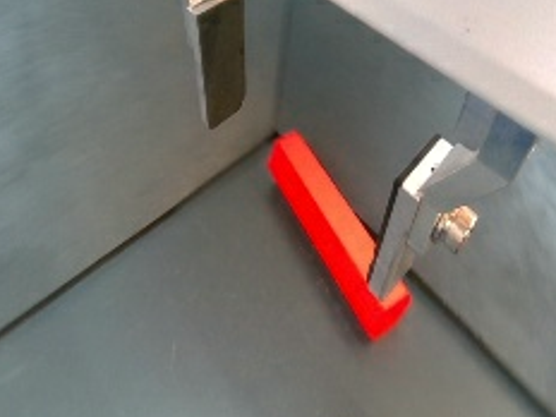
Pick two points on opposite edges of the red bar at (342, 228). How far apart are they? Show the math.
True span: about 3.9 cm
Endpoints: (314, 246), (359, 219)
Apparent span = sqrt((359 - 314)^2 + (246 - 219)^2) = 52 px
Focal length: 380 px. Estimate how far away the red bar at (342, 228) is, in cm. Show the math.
Distance from the camera = focal length * true span / apparent span = 380 * 3.9 / 52 = 28.5 cm
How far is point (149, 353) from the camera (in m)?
0.280
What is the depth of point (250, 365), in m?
0.275
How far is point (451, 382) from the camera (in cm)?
26.9
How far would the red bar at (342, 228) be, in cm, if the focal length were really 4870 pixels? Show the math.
Distance from the camera = focal length * true span / apparent span = 4870 * 3.9 / 52 = 365.2 cm
